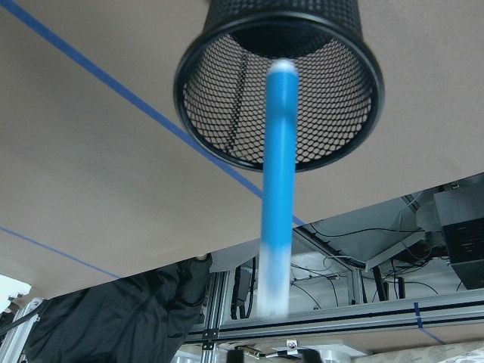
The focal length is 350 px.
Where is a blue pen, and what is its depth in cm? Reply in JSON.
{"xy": [277, 174], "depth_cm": 13.6}
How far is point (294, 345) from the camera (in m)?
1.102
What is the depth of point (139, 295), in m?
1.085
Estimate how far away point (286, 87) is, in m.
0.140
